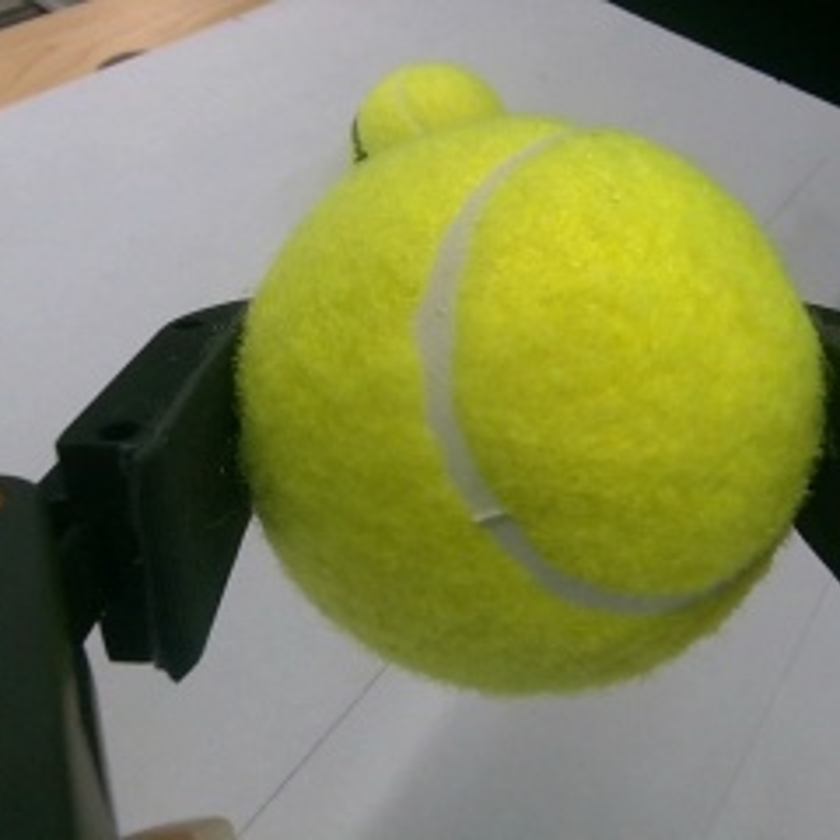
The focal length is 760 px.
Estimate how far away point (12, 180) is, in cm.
31.4
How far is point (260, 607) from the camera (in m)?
0.216
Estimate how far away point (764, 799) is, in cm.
20.3
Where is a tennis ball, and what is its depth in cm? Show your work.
Position in the image: (432, 96)
Opposite edges: (355, 122), (478, 81)
Size in the image = √((478 − 355)² + (122 − 81)²) = 130 px
Physical size ≈ 4.9 cm
Depth = focal length × physical size ÷ size in the image = 760 × 4.9 ÷ 130 = 28.6 cm
